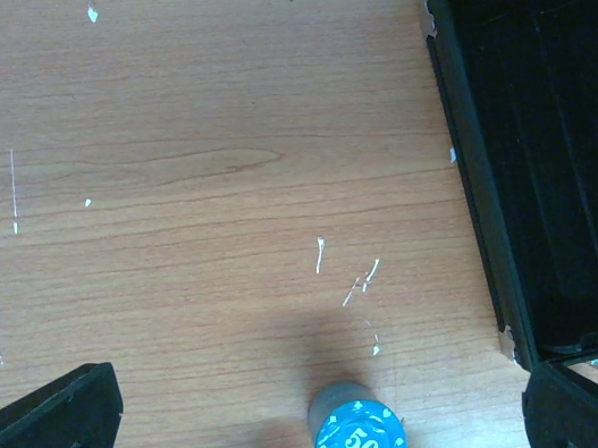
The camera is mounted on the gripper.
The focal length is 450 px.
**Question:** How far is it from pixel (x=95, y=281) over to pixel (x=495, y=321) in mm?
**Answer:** 219

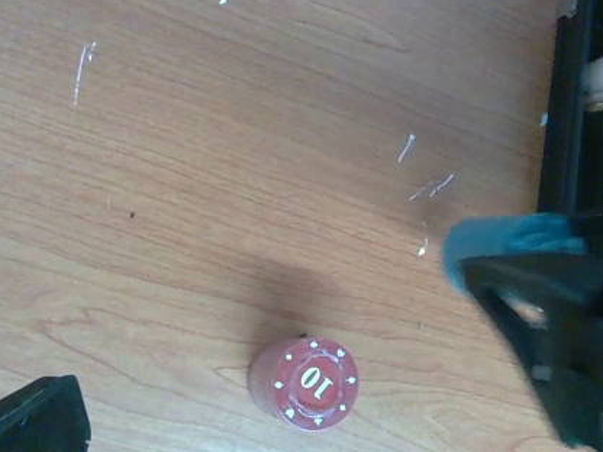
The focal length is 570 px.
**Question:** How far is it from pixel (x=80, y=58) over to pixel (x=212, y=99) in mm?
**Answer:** 68

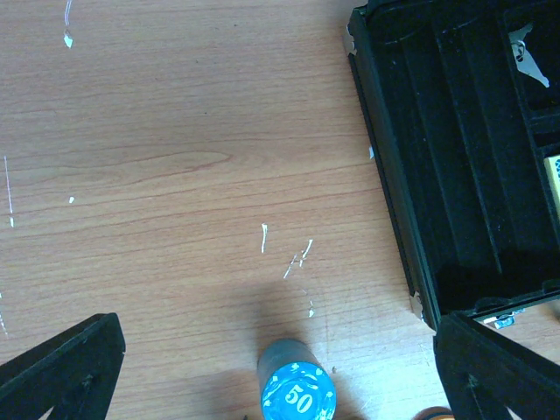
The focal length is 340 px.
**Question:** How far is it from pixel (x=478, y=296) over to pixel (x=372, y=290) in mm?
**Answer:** 63

